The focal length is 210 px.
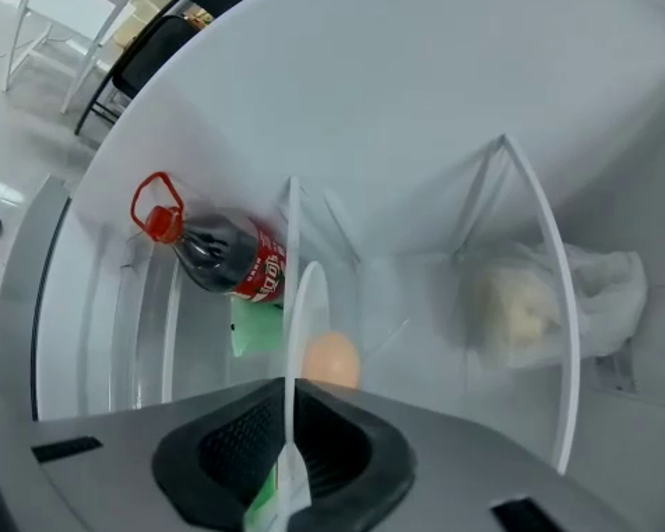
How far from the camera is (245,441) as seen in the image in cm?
6.3

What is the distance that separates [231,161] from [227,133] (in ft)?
0.10

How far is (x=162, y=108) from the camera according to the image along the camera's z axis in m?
0.11

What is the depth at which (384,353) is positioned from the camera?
397 mm

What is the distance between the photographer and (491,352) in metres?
0.33

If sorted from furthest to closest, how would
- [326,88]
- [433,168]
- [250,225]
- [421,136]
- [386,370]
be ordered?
[386,370]
[250,225]
[433,168]
[421,136]
[326,88]

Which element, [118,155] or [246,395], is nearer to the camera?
[246,395]

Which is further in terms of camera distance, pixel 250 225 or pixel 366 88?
pixel 250 225

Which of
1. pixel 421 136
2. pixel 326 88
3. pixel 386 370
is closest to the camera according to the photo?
pixel 326 88

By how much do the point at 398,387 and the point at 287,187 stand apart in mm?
389

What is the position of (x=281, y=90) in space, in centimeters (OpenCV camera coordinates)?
(-3.1, -12.4, 12.2)

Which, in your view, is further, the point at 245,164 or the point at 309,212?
the point at 309,212

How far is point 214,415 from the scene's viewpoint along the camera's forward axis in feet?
0.19

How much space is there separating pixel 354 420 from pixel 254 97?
0.20 metres

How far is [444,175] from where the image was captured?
0.21m

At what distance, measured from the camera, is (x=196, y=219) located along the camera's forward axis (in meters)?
0.20

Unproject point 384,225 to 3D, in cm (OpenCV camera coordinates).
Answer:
(7.9, -6.0, 31.5)

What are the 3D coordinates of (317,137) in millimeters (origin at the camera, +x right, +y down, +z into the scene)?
(-10, -109, 165)

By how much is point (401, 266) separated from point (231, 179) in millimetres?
356

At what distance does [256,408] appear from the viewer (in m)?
0.07

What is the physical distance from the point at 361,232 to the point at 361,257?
0.12 m

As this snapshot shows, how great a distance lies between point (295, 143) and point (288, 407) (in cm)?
19.4

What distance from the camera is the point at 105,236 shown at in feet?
0.73
